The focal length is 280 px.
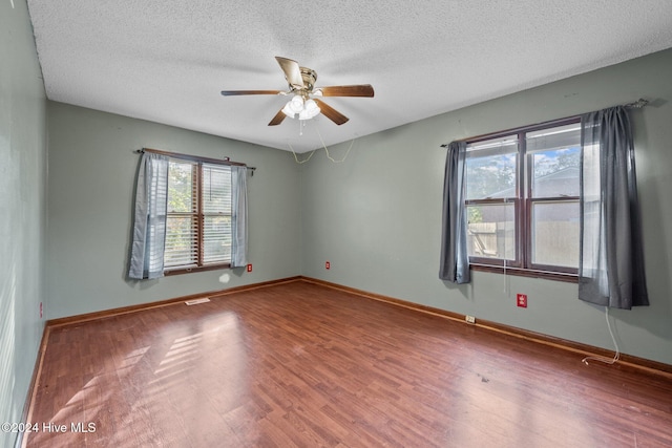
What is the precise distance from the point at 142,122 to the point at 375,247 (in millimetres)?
3720

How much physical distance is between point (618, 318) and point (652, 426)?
3.30 feet

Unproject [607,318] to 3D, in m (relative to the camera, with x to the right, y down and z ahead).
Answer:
(2.38, 0.83, 2.43)

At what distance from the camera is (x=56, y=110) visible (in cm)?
316

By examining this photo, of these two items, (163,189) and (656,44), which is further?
(163,189)

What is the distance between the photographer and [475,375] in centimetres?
218

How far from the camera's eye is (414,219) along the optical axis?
3.83 m

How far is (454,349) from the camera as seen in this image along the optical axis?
2.61m

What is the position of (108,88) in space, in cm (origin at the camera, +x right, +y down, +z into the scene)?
(-234, -140, 286)

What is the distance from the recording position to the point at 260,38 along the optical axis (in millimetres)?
2064

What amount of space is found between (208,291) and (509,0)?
475 cm

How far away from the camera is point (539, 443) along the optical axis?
4.97 ft

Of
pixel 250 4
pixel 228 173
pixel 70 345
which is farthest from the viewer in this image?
pixel 228 173

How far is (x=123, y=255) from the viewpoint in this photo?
3.60 meters

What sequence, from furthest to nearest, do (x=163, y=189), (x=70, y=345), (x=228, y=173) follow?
(x=228, y=173), (x=163, y=189), (x=70, y=345)

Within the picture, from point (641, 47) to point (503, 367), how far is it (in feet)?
9.15

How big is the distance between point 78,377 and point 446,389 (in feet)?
9.10

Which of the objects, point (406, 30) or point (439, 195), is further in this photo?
point (439, 195)

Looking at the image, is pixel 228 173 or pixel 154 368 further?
pixel 228 173

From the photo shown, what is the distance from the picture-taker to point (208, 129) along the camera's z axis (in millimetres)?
4109

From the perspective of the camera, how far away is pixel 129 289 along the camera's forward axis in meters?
3.64

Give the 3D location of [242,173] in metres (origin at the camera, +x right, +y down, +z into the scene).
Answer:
(-1.58, -0.85, 4.66)

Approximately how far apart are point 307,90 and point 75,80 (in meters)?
2.31
